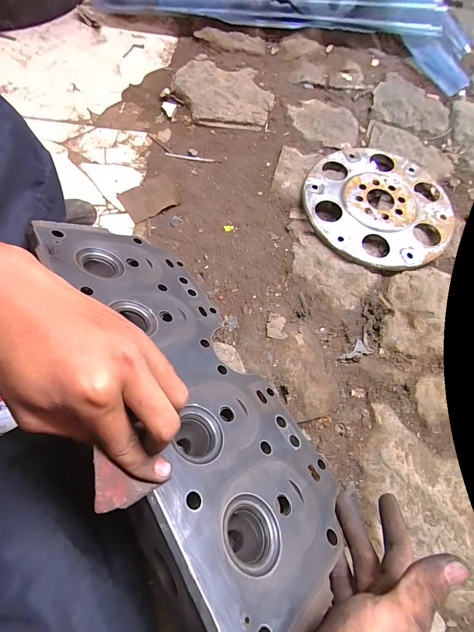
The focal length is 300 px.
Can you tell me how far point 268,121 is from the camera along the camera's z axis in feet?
2.02

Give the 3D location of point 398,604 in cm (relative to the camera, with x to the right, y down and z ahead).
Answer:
(9.2, 16.5, 17.3)

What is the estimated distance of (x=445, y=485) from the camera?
38.9cm

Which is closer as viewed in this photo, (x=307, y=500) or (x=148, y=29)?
(x=307, y=500)

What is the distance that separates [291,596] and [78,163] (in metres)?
0.69

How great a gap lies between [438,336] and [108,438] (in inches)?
18.43

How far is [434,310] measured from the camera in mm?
460

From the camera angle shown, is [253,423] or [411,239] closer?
[253,423]

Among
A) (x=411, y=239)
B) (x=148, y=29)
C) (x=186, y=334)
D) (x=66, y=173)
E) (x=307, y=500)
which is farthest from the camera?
(x=148, y=29)

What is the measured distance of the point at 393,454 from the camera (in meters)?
0.40

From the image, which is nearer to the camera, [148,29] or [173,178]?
[173,178]

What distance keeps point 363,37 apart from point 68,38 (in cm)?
66.1

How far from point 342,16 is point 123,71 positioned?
0.51m

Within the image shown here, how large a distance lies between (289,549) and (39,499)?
8.12 inches

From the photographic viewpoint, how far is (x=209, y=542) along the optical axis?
204 mm

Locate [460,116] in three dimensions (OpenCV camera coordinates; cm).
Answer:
(45.7, -40.8, 61.8)

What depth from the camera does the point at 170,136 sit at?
0.60m

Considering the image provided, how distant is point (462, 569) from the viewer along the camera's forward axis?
0.607ft

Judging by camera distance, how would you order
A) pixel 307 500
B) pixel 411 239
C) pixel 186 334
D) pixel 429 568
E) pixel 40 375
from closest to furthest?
pixel 40 375 < pixel 429 568 < pixel 307 500 < pixel 186 334 < pixel 411 239

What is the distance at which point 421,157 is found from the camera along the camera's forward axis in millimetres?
583

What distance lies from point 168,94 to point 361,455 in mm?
756

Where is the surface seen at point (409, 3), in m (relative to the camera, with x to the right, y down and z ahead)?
(0.379, -0.683, 0.663)

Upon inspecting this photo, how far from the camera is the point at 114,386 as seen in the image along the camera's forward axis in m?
0.17
